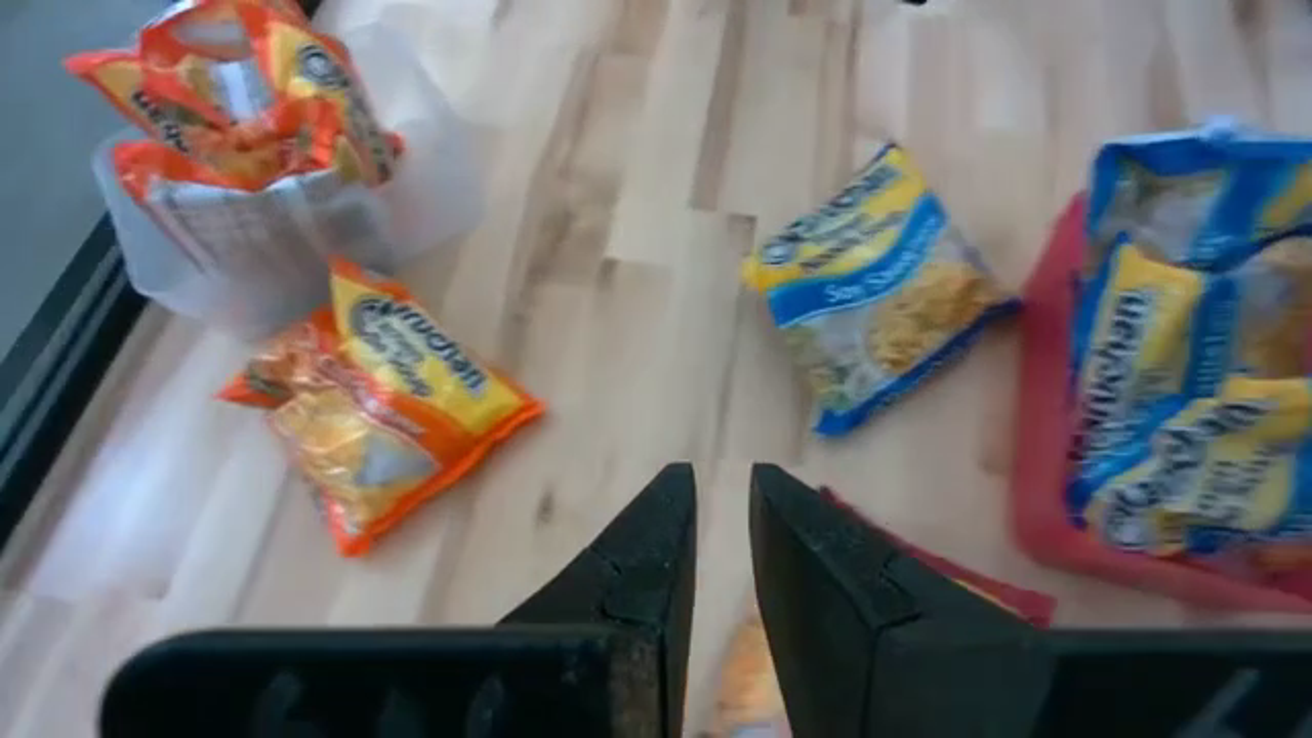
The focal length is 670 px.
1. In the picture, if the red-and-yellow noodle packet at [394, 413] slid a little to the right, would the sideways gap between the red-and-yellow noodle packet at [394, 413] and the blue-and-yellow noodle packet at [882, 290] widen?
no
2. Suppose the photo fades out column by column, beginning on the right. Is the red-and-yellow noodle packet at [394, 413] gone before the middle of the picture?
no
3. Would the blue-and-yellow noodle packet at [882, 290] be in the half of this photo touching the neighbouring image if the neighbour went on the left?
no
